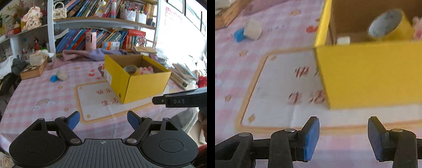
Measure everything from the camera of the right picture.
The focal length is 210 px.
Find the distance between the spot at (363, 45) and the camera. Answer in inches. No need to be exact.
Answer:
9 inches
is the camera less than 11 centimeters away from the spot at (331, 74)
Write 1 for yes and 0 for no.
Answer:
0
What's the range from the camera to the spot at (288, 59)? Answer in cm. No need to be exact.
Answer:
43 centimeters
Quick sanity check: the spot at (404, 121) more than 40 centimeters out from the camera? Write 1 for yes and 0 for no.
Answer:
0
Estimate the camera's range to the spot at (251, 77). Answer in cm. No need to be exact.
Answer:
41 centimeters
